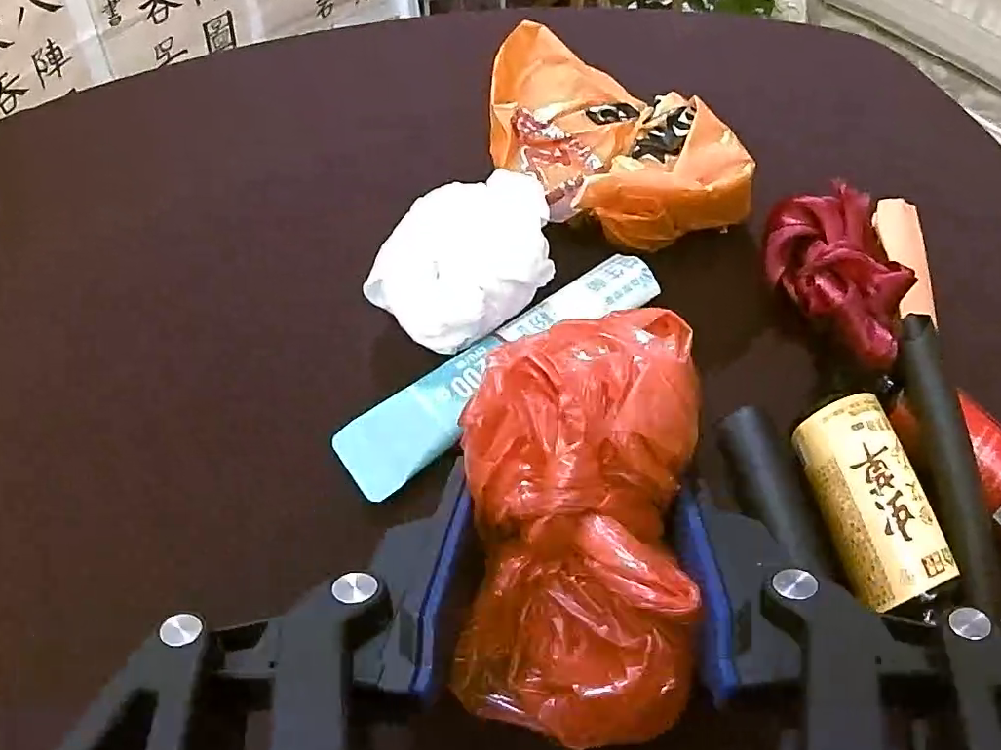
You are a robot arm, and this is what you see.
**Question:** When adding a border on one side to centre the orange bag located at x=659, y=169, which side is left without a border, left or right?
**Answer:** left

**Question:** Assuming x increases rightward, does the orange bag located at x=659, y=169 have a smaller x-coordinate than the image's centre pixel?
**Answer:** no

